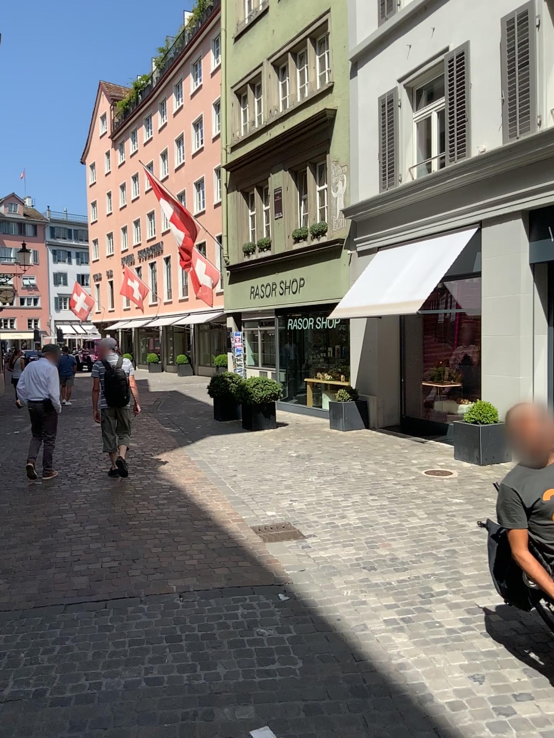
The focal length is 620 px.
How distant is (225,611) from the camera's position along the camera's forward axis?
3.69 meters

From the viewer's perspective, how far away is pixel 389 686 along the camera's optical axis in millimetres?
2902

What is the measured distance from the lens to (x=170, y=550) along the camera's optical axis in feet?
15.5

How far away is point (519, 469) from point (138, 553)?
287cm

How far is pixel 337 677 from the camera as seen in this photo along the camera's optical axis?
9.75ft

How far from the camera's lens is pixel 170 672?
3.01m

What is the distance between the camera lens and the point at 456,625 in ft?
11.4

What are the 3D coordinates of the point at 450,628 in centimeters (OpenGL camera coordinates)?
(97, -147, -345)

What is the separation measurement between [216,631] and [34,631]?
103 cm

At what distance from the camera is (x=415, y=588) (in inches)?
158

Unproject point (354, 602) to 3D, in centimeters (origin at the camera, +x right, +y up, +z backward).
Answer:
(47, -146, -381)

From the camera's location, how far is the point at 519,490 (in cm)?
310

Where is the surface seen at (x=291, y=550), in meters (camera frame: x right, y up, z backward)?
(0.10, -1.40, -4.69)

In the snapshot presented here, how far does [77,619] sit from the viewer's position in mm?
3592
